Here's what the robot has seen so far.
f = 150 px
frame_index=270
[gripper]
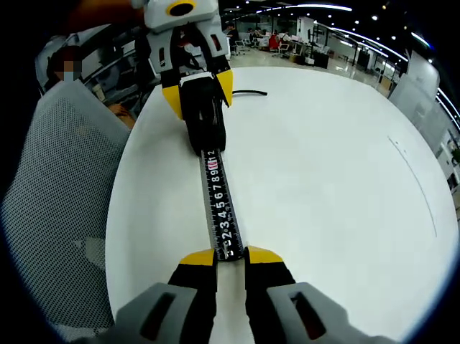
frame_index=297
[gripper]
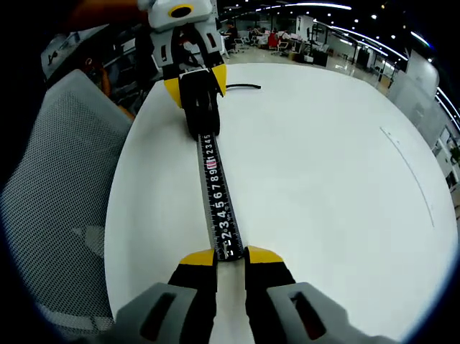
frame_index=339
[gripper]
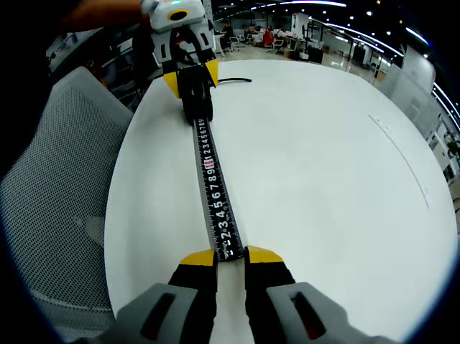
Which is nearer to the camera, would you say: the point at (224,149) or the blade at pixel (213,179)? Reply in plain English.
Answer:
Looking at the point at (224,149) and the blade at pixel (213,179), the camera sits closer to the blade at pixel (213,179).
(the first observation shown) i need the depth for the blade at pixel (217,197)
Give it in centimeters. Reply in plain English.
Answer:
Seen from the camera, the blade at pixel (217,197) lies at a depth of 14.6 centimetres.
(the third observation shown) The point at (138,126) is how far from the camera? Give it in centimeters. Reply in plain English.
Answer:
The point at (138,126) is at a depth of 25.0 centimetres.
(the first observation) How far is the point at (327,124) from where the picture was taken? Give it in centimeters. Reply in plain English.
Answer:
The camera is separated from the point at (327,124) by 23.1 centimetres.
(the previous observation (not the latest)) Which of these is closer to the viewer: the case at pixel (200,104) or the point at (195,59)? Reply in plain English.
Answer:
Measured from the camera, the closer of the case at pixel (200,104) and the point at (195,59) is the case at pixel (200,104).
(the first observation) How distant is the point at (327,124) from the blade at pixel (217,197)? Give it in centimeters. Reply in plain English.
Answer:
From the blade at pixel (217,197) to the point at (327,124) it is 24.1 centimetres.
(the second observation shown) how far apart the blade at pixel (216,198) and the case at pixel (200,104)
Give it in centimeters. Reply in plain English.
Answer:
The direct distance between the blade at pixel (216,198) and the case at pixel (200,104) works out to 11.6 centimetres.
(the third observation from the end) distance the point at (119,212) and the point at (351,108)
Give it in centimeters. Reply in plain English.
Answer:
The real-world distance between the point at (119,212) and the point at (351,108) is approximately 53.2 centimetres.
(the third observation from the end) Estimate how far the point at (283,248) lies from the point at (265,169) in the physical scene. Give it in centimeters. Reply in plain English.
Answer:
A string stretched from the point at (265,169) to the point at (283,248) would measure 9.3 centimetres.
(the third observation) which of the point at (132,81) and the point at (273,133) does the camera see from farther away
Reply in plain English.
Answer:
Looking at the point at (132,81) and the point at (273,133), the one further back is the point at (132,81).
